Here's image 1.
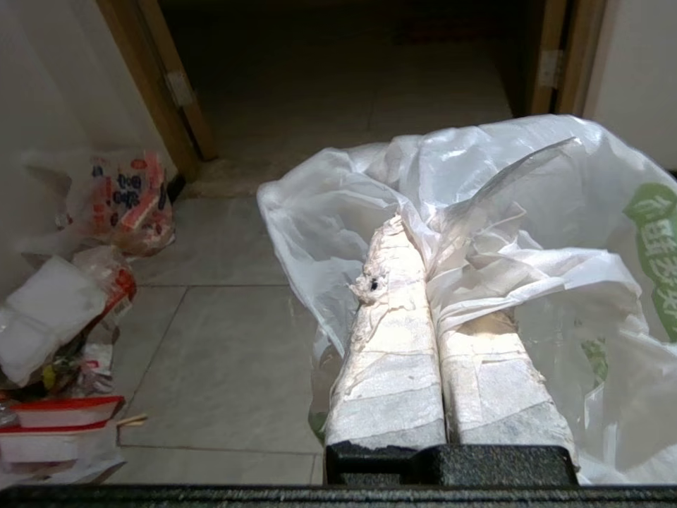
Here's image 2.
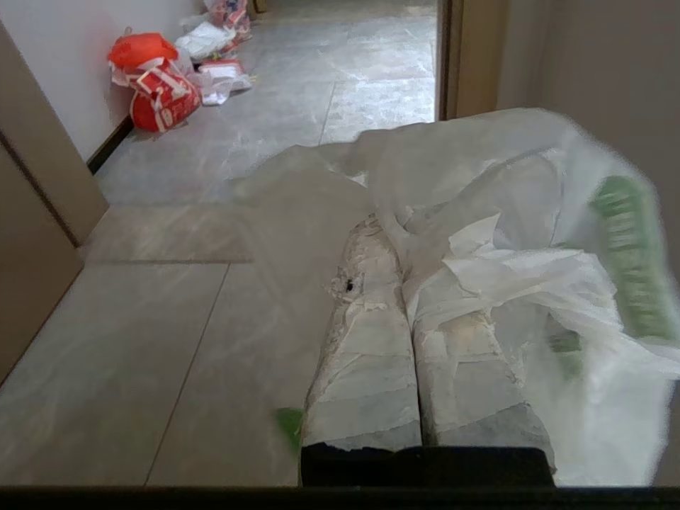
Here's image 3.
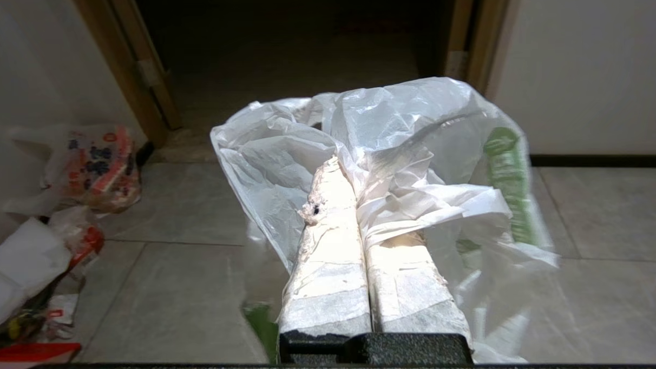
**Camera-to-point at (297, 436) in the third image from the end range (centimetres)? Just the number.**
85.0

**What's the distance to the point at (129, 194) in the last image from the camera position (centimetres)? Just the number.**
113.4

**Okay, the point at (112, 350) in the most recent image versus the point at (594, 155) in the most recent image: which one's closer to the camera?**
point at (112, 350) in the most recent image

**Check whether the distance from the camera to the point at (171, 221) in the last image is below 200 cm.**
yes

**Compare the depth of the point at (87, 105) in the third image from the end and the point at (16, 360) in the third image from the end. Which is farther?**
point at (87, 105) in the third image from the end

